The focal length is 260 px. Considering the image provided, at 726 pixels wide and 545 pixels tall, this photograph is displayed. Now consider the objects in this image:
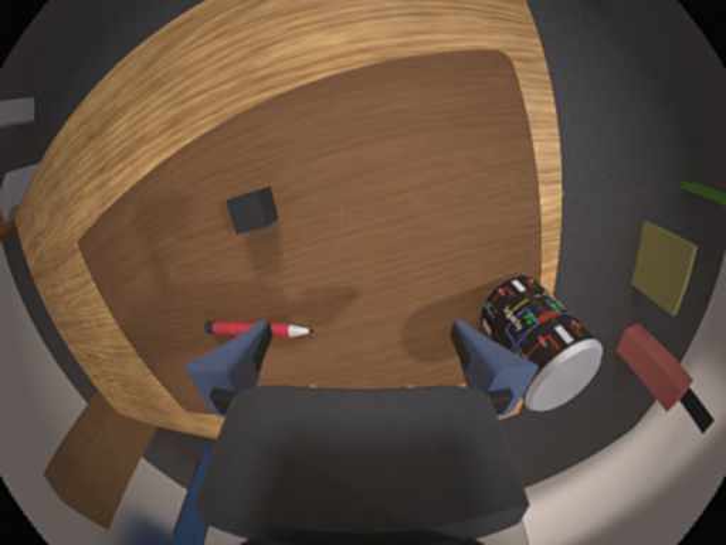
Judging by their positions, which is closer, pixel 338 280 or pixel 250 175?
pixel 250 175

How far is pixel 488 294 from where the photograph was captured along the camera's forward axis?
0.754 ft

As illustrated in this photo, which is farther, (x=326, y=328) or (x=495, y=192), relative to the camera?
(x=326, y=328)

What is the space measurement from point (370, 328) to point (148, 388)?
442 millimetres

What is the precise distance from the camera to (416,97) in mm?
159

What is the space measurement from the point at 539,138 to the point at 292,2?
237 mm

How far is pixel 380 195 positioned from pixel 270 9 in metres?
0.193

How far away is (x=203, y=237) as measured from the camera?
20.8cm

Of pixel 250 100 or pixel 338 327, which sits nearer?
pixel 250 100

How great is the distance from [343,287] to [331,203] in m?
0.074

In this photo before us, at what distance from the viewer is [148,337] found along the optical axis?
0.267 m

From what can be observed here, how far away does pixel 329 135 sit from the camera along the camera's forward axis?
0.174m

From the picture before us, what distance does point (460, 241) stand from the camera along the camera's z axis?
0.208 meters

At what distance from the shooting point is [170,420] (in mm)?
372

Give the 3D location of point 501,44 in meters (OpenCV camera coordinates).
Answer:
(0.114, -0.188, 0.132)

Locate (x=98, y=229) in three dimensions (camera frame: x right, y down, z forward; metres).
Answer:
(-0.333, -0.054, 0.200)

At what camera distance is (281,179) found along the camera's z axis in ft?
0.616
